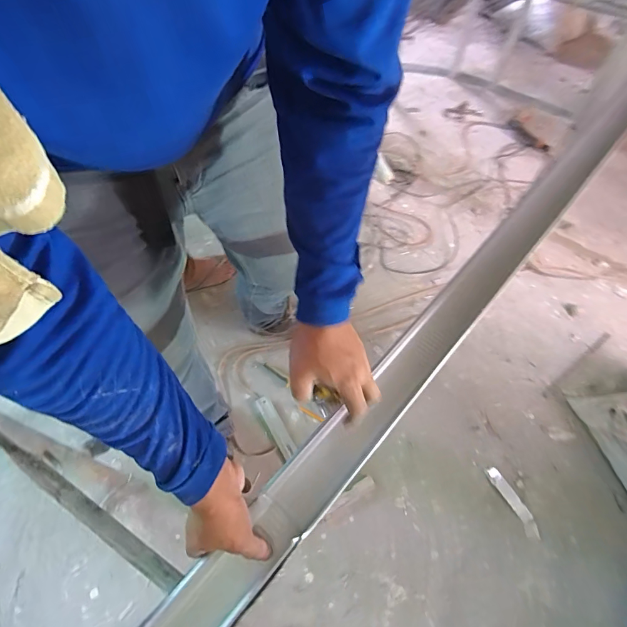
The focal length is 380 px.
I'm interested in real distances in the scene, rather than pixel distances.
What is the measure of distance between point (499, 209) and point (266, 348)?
96.9 cm

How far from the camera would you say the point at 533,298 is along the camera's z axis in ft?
4.123

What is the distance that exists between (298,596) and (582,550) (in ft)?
2.193

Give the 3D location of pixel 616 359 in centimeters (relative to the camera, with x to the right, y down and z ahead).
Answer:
(89.0, 13.5, 113.2)

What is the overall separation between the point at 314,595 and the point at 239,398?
1.610 ft

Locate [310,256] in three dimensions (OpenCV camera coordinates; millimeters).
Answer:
(-4, -58, 395)

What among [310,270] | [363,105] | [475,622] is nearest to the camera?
[363,105]

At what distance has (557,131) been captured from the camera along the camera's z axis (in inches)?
68.07

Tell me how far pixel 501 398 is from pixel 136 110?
1092 millimetres

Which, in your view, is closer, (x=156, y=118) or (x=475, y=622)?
(x=156, y=118)

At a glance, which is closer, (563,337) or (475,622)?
(475,622)

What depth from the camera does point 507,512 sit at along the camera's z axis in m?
0.932

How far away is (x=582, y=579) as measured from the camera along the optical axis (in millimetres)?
869

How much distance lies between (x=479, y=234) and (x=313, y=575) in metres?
1.167

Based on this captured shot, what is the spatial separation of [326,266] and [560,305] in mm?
1130

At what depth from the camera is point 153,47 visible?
21.4cm

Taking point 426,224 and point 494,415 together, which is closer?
point 494,415

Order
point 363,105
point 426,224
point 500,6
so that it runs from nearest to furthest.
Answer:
point 363,105
point 426,224
point 500,6

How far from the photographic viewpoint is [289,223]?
0.406 metres

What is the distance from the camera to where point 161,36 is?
8.31 inches

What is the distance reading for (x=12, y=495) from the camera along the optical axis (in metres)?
0.928

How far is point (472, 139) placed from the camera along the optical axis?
1.558 metres

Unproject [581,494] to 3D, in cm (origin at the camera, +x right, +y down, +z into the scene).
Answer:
(66.5, 44.9, 95.7)
